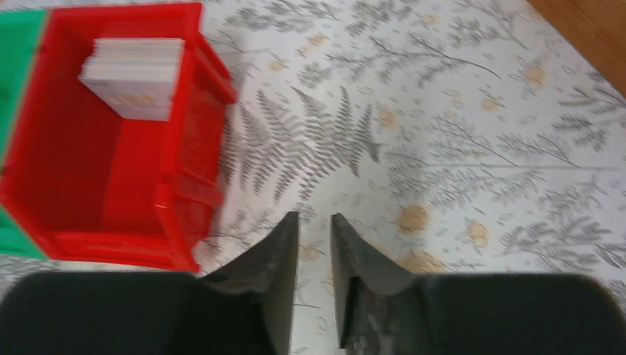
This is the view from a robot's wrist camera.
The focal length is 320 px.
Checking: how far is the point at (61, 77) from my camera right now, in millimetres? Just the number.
230
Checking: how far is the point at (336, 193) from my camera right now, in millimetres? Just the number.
247
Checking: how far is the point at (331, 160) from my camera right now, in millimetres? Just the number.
254
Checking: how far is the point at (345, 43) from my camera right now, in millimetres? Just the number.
276
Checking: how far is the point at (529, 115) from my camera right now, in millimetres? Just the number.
237
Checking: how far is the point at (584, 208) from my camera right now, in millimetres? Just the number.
217
